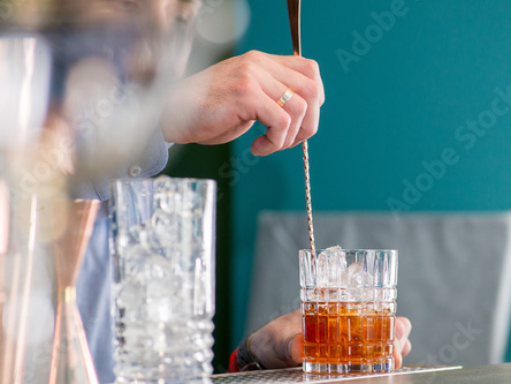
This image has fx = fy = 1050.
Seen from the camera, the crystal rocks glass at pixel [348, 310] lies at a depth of 83.9 centimetres.
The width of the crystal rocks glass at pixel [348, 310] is 7.6 centimetres.
